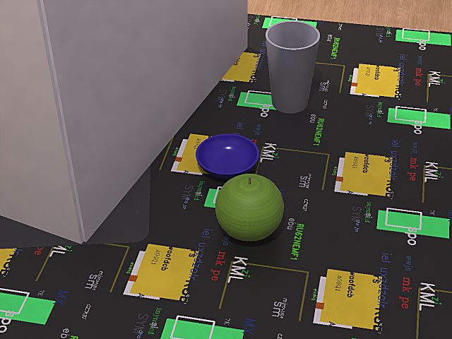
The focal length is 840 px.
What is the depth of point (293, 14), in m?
2.825
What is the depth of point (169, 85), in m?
1.104
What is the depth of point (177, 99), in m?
1.141
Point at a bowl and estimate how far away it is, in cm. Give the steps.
Location: (227, 155)
Opposite edges: (195, 156), (258, 156)
Size in pixels = 258 - 195 = 63 px
Real size ≈ 8.2 cm
Distance = focal length · real size / size in pixels = 840 · 8.2 / 63 = 109.3 cm
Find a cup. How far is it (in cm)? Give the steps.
Location: (291, 63)
Opposite edges: (292, 20), (292, 112)
Size in pixels = 112 - 20 = 92 px
Real size ≈ 12.8 cm
Distance = focal length · real size / size in pixels = 840 · 12.8 / 92 = 116.9 cm
